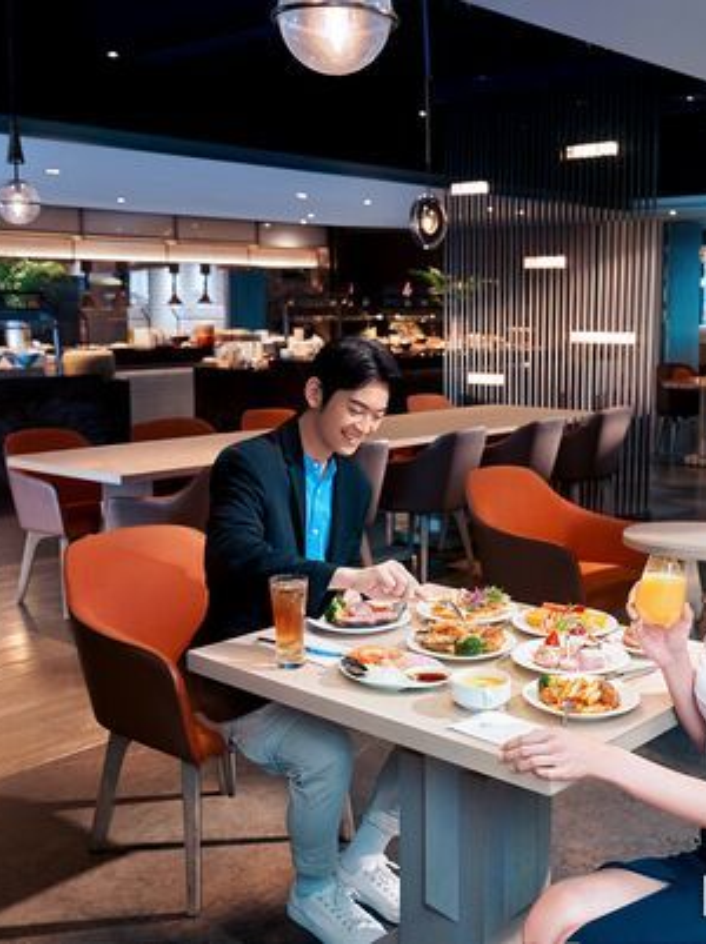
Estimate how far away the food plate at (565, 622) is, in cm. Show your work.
Edges: (511, 621), (618, 622)
Real size: about 22.7 cm
Size in pixels = sqrt((618 - 511)^2 + (622 - 621)^2) = 107 px
Focal length: about 1100 px
Distance from the camera = focal length * real size / size in pixels = 1100 * 22.7 / 107 = 233.4 cm
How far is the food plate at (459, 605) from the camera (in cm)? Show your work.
Edges: (415, 606), (514, 606)
Real size: about 20.8 cm
Size in pixels = 514 - 415 = 99 px
Distance from the camera = focal length * real size / size in pixels = 1100 * 20.8 / 99 = 231.1 cm
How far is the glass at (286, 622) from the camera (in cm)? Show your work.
Edges: (288, 575), (288, 669)
Real size: about 17.1 cm
Size in pixels = 669 - 575 = 94 px
Distance from the camera = focal length * real size / size in pixels = 1100 * 17.1 / 94 = 200.1 cm
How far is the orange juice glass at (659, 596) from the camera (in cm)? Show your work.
Edges: (659, 556), (659, 627)
Real size: about 10.8 cm
Size in pixels = 627 - 556 = 71 px
Distance from the camera = focal length * real size / size in pixels = 1100 * 10.8 / 71 = 167.3 cm
